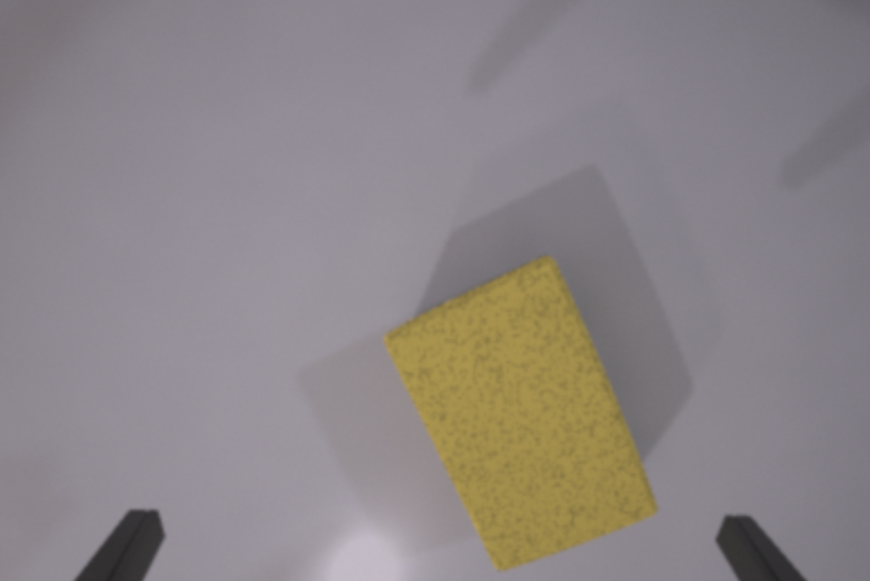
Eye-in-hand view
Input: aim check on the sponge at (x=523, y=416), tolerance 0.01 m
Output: no
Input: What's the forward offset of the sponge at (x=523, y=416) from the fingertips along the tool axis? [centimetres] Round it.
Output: ~7 cm
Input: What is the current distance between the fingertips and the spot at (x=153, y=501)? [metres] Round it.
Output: ~0.21 m
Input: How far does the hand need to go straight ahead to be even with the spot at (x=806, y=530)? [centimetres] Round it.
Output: ~6 cm
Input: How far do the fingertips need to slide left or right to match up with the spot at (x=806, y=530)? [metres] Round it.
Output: 0.15 m right
